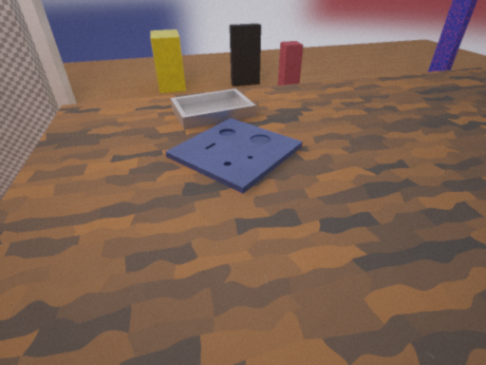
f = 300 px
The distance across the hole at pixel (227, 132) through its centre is 1 inch.
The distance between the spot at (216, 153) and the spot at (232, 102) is 8 inches.
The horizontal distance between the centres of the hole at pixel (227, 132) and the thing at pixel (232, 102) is 4 inches.
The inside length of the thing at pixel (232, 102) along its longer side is 5 inches.
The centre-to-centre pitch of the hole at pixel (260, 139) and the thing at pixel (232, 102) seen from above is 6 inches.
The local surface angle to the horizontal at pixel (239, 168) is 0 degrees.
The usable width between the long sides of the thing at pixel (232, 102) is 3 inches.
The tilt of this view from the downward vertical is 54 degrees.
